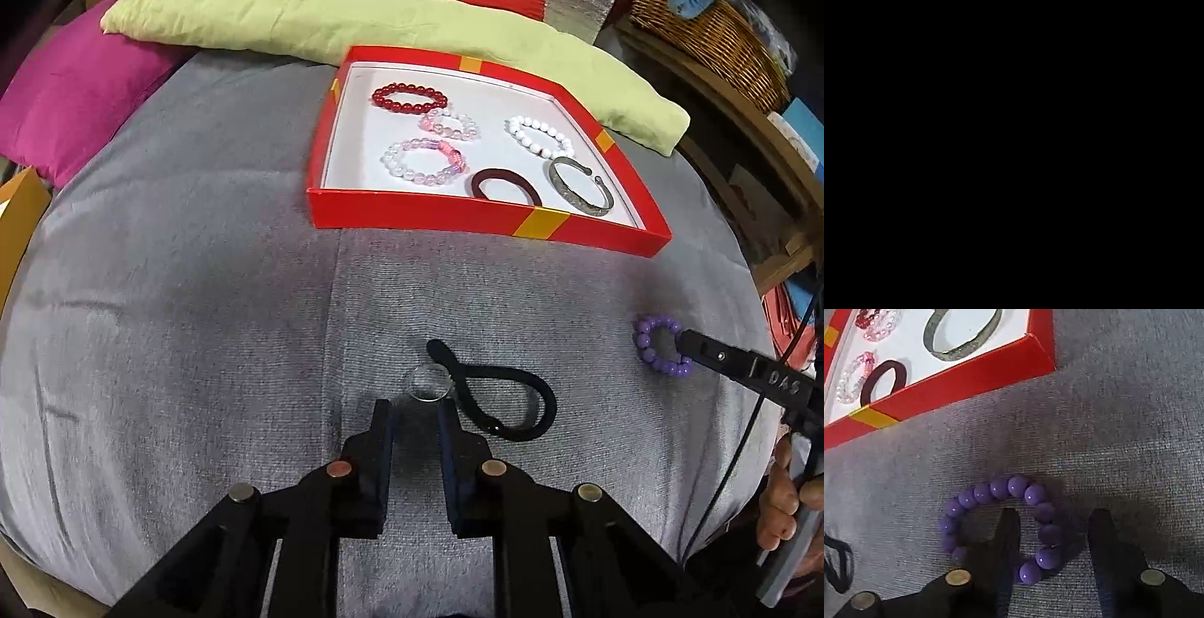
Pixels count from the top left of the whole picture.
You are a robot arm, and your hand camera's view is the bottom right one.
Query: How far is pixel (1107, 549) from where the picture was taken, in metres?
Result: Approximately 0.091 metres
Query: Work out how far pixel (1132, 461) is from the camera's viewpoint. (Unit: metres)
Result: Approximately 0.127 metres
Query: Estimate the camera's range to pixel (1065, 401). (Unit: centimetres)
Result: Approximately 15.1 centimetres
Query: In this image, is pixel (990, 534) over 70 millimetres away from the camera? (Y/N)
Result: Y
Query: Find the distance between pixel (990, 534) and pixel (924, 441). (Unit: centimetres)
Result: Approximately 7.6 centimetres
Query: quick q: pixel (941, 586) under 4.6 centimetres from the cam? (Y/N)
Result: N
